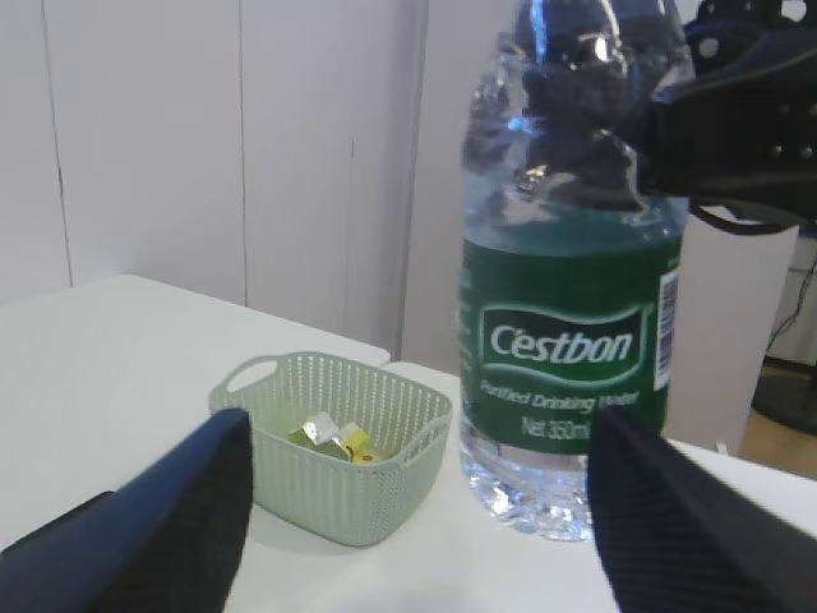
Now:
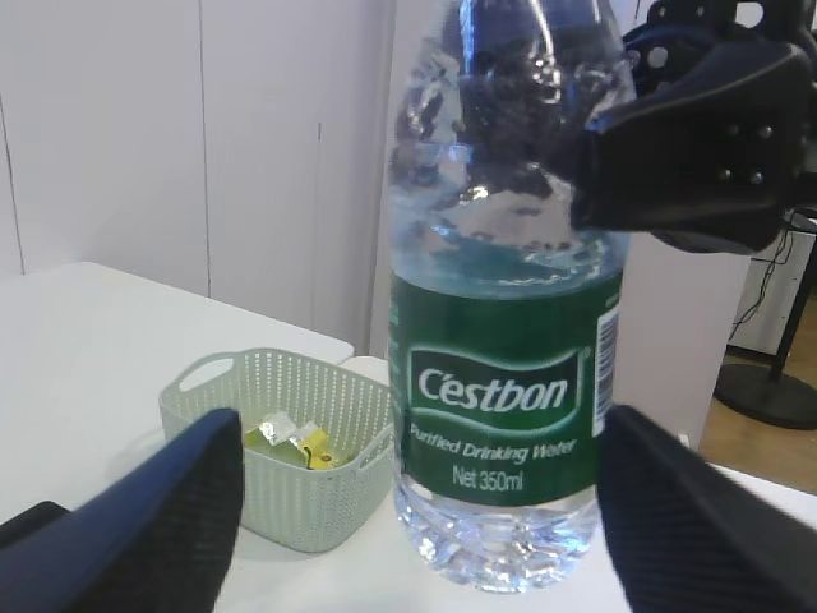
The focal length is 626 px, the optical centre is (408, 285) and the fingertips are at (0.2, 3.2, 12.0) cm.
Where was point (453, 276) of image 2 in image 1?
[526, 238]
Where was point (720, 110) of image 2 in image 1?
[771, 91]
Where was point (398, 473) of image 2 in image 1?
[467, 429]
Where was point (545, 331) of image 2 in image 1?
[612, 287]
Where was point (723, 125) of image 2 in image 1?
[775, 104]
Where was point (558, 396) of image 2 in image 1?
[623, 349]
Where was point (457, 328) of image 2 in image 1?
[529, 286]
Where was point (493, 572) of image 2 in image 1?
[557, 520]
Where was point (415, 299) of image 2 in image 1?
[488, 262]
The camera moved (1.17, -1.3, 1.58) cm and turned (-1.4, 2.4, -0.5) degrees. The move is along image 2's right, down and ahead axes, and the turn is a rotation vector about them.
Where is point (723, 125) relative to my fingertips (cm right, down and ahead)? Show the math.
Match in image 1: (775, 104)
Lens distortion: small
With the camera's turn undone = (775, 104) rotated by (1.4, -2.4, 0.5) degrees = (745, 95)
Parallax in y = 95 − 125 = -30 px
Pixels from centre = 95 − 285 = -190 px
Depth = (focal length × move down − pixels from centre × move ahead) / parallax = (626 × (-1.3) − (-190) × 1.58) / (-30) = (-813.8 − (-300.2)) / (-30) = -513.6 / (-30) = 17.1 cm
Right of the camera = (x − centre x) × depth / focal length = (723 − 408) × 17.1 / 626 = 8.6 cm
Down from the camera = (y − centre y) × depth / focal length = (125 − 285) × 17.1 / 626 = -4.4 cm
From the fingertips = (right, down, depth) − fingertips = (8.6, -4.4, 17.1) − (0.2, 3.2, 12.0) = (8.4, -7.6, 5.1) cm
Between the fingers? no
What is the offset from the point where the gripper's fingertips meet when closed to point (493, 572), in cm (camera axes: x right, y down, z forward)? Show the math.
Match in image 1: (557, 520)
Lens distortion: small
With the camera's turn undone = (557, 520) rotated by (1.4, -2.4, 0.5) degrees = (526, 502)
Parallax in y = 502 − 572 = -70 px
Pixels from centre = 502 − 285 = 217 px
Depth = (focal length × move down − pixels from centre × move ahead) / parallax = (626 × (-1.3) − 217 × 1.58) / (-70) = (-813.8 − 342.86) / (-70) = -1156.66 / (-70) = 16.5 cm
Right of the camera = (x − centre x) × depth / focal length = (493 − 408) × 16.5 / 626 = 2.2 cm
Down from the camera = (y − centre y) × depth / focal length = (572 − 285) × 16.5 / 626 = 7.6 cm
From the fingertips = (right, down, depth) − fingertips = (2.2, 7.6, 16.5) − (0.2, 3.2, 12.0) = (2.0, 4.4, 4.5) cm
Between the fingers? no
